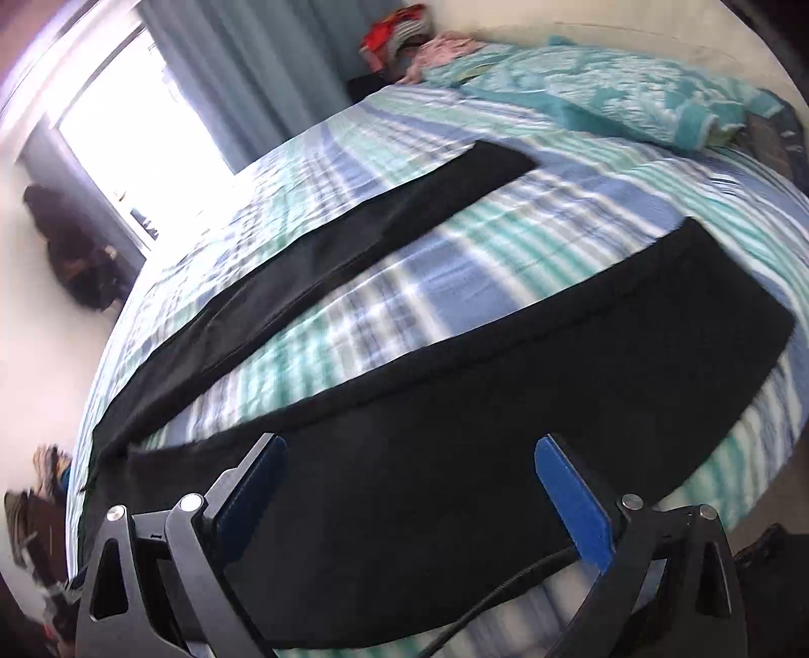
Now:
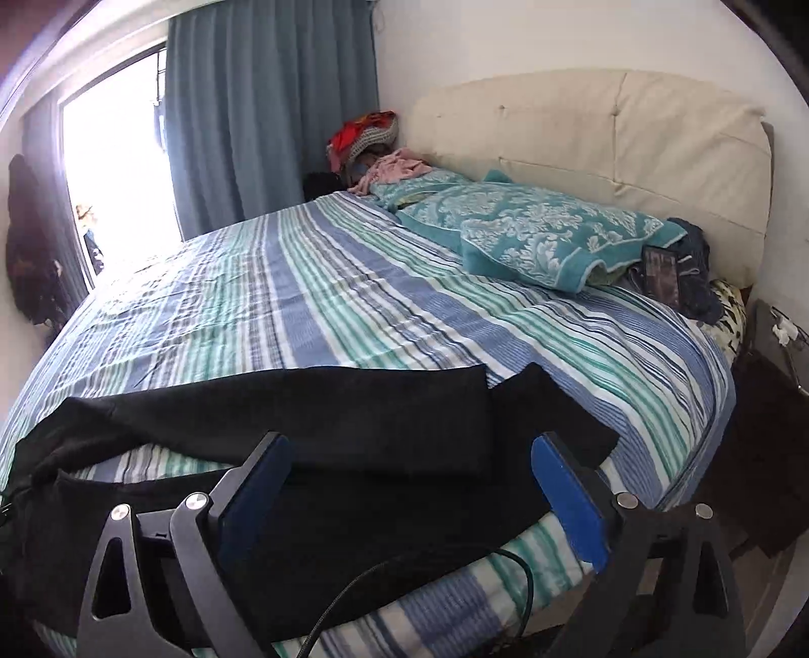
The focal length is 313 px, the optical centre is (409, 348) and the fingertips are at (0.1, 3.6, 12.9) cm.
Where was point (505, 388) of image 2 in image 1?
[666, 248]
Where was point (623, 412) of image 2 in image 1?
[784, 292]
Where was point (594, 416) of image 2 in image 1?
[766, 290]
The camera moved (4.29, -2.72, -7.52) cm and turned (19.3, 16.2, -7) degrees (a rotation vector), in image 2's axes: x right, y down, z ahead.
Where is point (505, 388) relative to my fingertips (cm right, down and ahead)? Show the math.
In image 1: (666, 248)
Lens distortion: too large to triangulate
Depth ≈ 29.5 cm
Right of the camera ≈ 9.5 cm
Down from the camera ≈ 3.9 cm
From the fingertips = (right, down, depth) - fingertips = (9.5, 3.9, 29.5) - (0.1, 3.6, 12.9) = (9.4, 0.3, 16.6) cm
If I closed now, would that point be between the fingertips? no
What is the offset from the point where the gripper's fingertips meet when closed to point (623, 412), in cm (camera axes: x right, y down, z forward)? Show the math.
In image 1: (784, 292)
Lens distortion: too large to triangulate
Depth ≈ 25.3 cm
Right of the camera ≈ 21.3 cm
Down from the camera ≈ 6.4 cm
From the fingertips = (right, down, depth) - fingertips = (21.3, 6.4, 25.3) - (0.1, 3.6, 12.9) = (21.2, 2.8, 12.4) cm
If I closed now, would that point be between the fingertips? no
